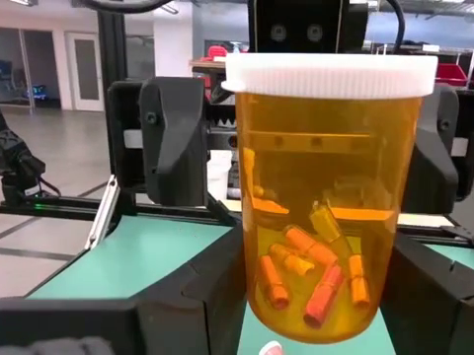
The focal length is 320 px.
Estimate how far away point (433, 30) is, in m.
4.60
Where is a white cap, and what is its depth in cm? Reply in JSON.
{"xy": [363, 77], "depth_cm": 6.2}
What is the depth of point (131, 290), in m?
0.47
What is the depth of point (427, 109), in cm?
13.0
